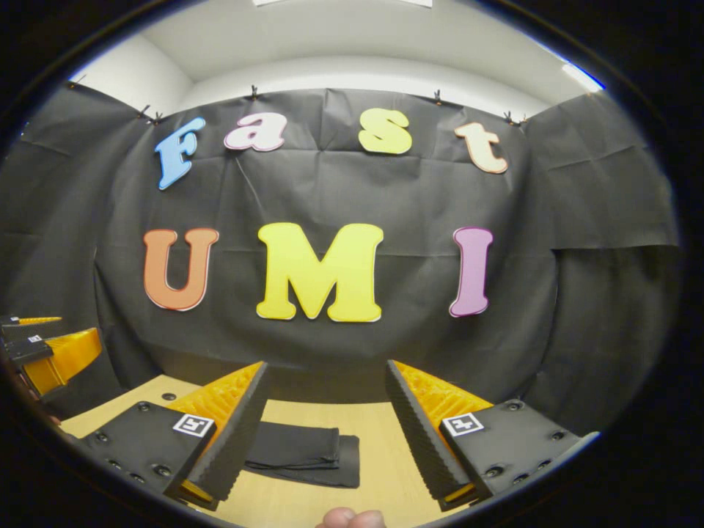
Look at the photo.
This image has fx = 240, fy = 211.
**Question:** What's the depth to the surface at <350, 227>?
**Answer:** The camera is 0.600 m from the surface at <350, 227>.

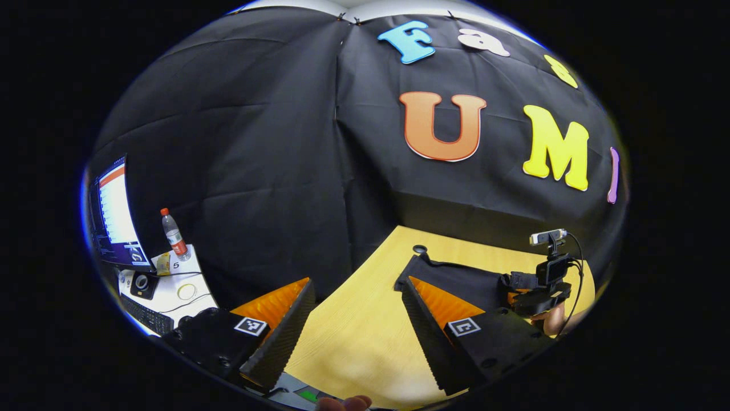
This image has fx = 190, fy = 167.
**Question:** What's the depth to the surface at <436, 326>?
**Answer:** The camera is 0.073 m from the surface at <436, 326>.

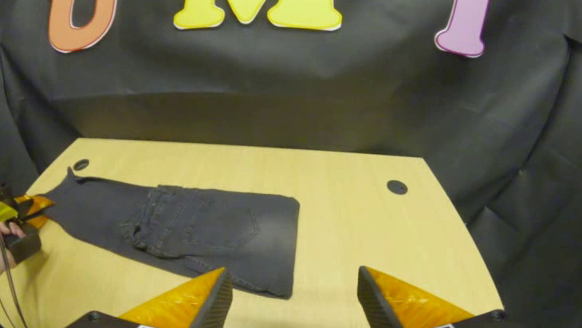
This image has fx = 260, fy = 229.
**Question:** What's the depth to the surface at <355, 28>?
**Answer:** The camera is 0.266 m from the surface at <355, 28>.

